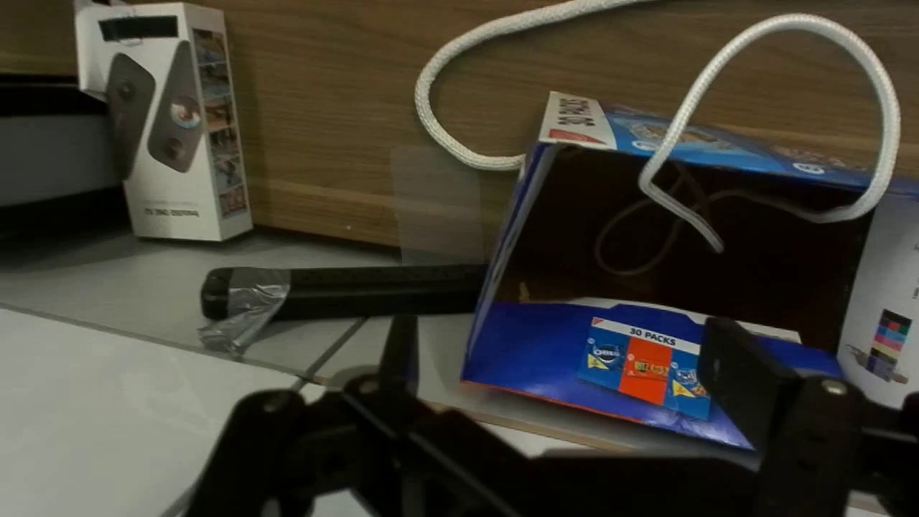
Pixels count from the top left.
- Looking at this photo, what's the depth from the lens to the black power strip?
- I'd estimate 45.3 cm.
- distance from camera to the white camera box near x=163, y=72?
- It's 51.9 cm away.
